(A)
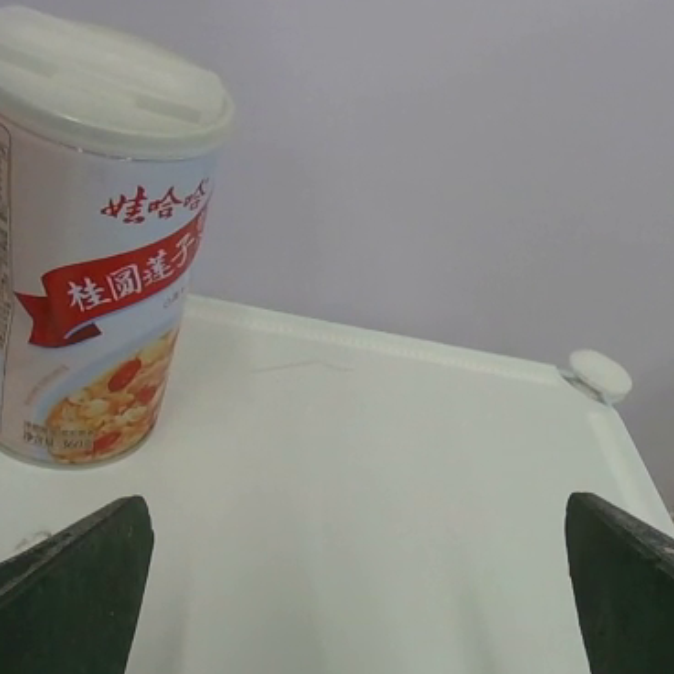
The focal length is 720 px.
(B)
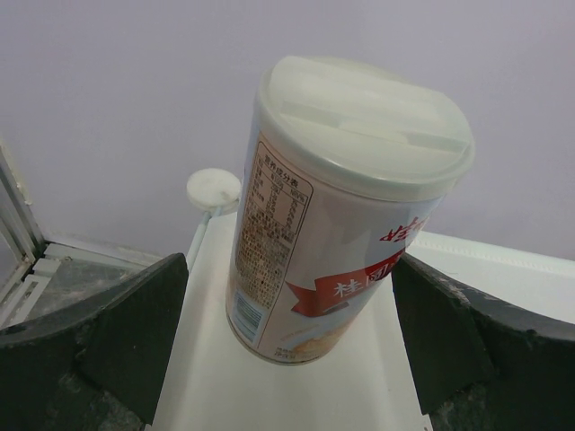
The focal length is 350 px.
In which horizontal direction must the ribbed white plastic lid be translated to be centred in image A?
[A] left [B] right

B

